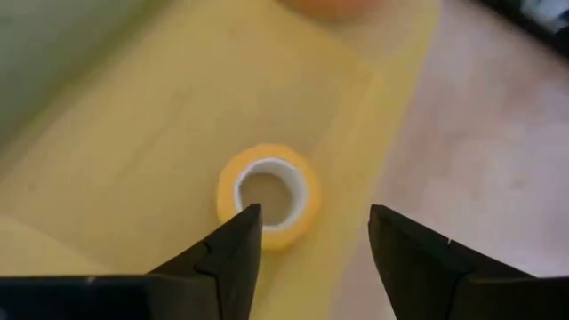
<question>What distance along the pointing axis separates the jaws from the yellow tape roll at [267, 191] in mm?</question>
<answer>77 millimetres.</answer>
<question>Work out how far left or right the yellow tape roll at [267, 191] is from the claw. Measure in mm.</question>
<answer>Best guess: 23 millimetres to the left.</answer>
